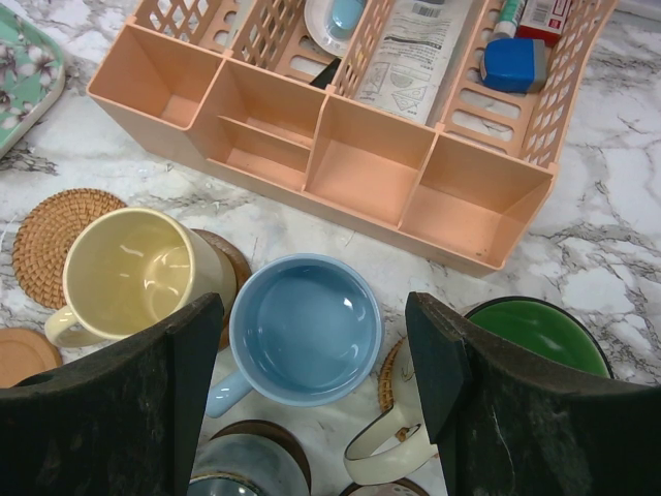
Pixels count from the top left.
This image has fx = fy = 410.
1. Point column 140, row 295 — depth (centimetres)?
32.1
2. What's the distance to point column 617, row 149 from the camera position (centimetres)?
36.5
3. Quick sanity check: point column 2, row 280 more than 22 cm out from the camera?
Yes.
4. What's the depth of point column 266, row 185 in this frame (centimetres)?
32.5
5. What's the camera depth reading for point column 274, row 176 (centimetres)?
35.2
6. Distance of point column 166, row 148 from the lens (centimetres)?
33.7
